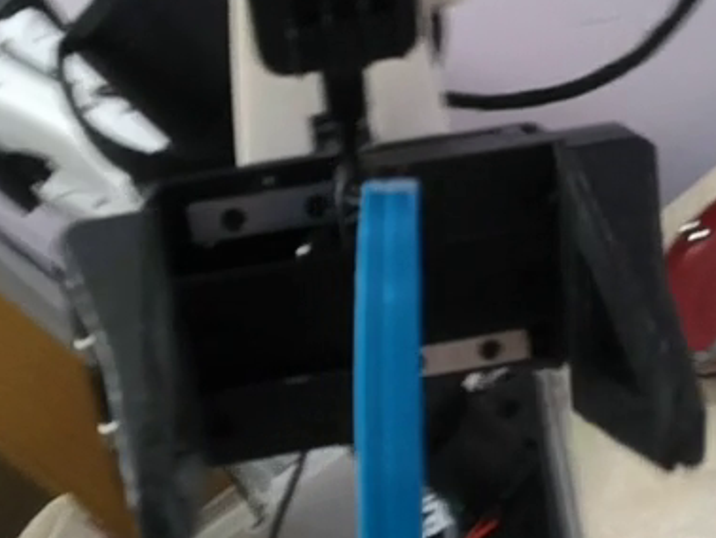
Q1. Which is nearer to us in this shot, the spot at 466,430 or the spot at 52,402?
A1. the spot at 466,430

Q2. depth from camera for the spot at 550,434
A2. around 57.0 centimeters

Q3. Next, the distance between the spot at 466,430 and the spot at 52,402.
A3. around 117.2 centimeters

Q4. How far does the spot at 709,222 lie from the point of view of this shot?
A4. around 57.4 centimeters

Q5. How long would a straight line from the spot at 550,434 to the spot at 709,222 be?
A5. around 16.3 centimeters

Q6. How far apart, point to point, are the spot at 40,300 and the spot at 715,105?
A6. around 54.5 centimeters

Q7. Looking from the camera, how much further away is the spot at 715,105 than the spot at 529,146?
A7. around 46.7 centimeters

